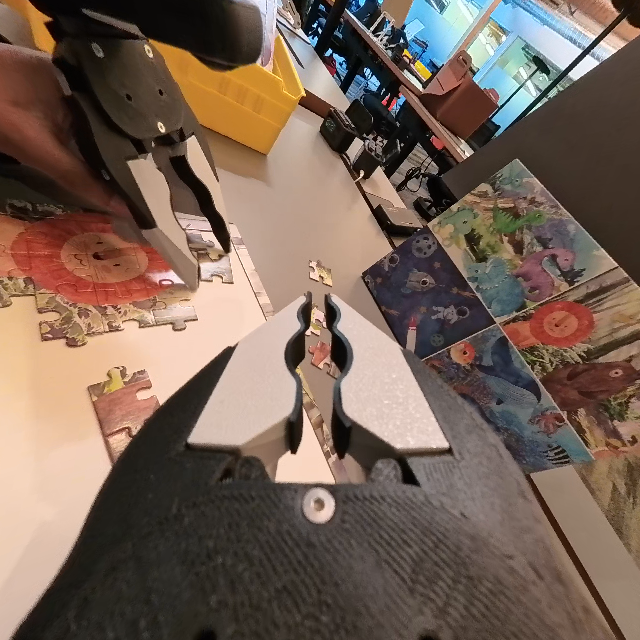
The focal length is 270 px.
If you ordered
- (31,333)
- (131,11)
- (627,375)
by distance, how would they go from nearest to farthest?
(131,11)
(31,333)
(627,375)

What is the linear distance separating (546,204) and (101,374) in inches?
16.79

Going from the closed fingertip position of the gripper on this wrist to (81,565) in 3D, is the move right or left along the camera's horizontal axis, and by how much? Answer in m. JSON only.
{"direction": "left", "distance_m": 0.040}

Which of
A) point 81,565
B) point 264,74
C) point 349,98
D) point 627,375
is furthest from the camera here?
point 349,98

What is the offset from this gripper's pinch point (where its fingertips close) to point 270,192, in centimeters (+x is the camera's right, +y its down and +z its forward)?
(-7.1, -16.8, 23.3)

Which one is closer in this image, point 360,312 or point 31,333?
point 31,333

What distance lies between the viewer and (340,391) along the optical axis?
0.08m

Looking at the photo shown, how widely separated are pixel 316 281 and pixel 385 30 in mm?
2763

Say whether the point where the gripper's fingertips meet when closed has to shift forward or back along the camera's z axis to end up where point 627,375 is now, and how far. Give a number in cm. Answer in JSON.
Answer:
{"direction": "forward", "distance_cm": 9.4}

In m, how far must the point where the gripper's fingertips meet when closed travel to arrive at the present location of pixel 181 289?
0.14

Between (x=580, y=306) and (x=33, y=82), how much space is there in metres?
0.45

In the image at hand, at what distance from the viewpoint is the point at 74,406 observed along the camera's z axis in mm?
159

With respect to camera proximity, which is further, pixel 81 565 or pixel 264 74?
pixel 264 74

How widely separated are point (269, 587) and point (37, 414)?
184 millimetres

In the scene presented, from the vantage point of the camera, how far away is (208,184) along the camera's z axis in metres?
0.23

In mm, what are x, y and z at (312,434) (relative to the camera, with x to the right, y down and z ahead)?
(-6, 98, 231)

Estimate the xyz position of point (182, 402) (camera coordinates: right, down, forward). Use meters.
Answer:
(-0.038, 0.023, 0.074)

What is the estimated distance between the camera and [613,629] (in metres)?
0.31

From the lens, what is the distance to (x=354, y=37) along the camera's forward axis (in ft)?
7.57

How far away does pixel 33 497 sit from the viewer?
133 millimetres

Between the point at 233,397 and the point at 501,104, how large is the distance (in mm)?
6771

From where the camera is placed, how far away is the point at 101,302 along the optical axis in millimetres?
194

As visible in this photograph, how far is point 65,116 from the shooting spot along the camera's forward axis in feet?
0.54

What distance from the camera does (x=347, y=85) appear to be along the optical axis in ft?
8.85

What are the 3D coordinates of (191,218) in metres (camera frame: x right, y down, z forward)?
(-0.135, -0.106, 0.281)

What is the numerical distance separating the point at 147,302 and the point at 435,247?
0.32m

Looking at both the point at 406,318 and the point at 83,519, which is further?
the point at 406,318
